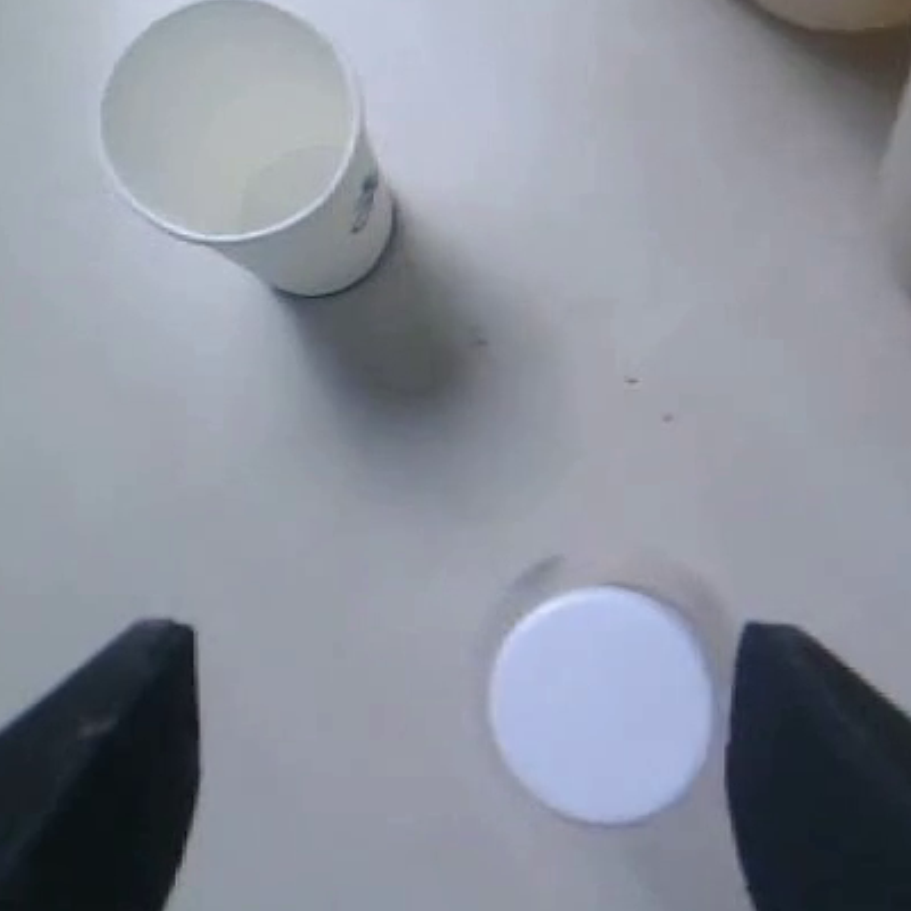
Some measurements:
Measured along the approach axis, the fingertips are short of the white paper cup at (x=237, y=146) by 27.3 centimeters.
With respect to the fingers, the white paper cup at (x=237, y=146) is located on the left.
